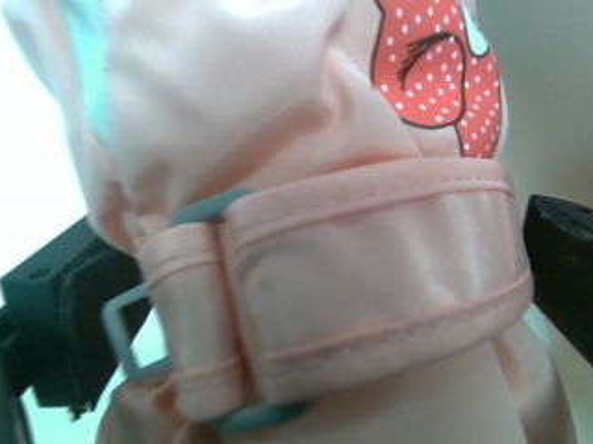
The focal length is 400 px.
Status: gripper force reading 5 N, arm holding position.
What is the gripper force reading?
5 N

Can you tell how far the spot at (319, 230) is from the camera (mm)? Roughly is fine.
Approximately 50 mm.

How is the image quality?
The image is soft and slightly blurry, with a bright, washed-out area on the left.

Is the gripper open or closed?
Open, around the pink item

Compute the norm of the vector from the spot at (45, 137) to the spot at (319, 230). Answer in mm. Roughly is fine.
Approximately 148 mm.

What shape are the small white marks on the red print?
Small round dots

